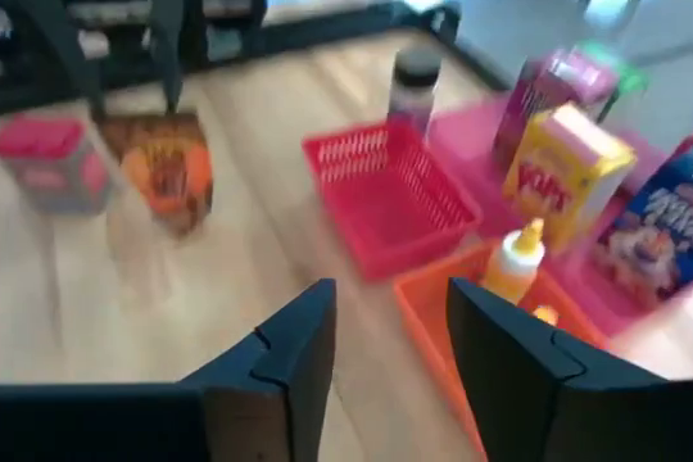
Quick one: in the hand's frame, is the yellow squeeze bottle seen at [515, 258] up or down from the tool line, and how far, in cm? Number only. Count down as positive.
5.8
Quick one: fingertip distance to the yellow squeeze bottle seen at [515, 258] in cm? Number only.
18.7
